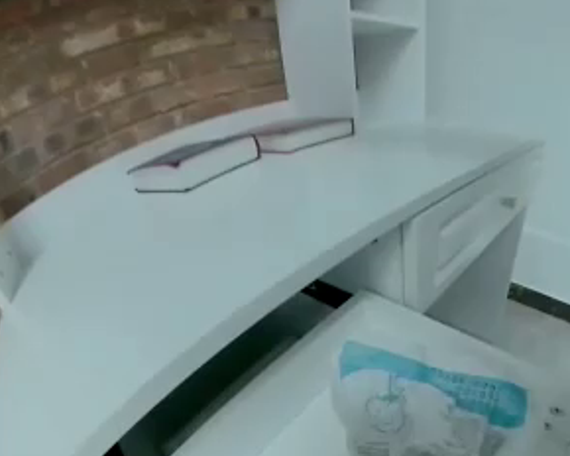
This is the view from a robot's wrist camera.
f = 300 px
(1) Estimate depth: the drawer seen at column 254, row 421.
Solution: about 0.279m
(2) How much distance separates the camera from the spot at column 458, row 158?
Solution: about 0.396m
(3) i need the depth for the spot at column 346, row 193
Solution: about 0.328m
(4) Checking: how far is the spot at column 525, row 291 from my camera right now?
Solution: about 0.949m
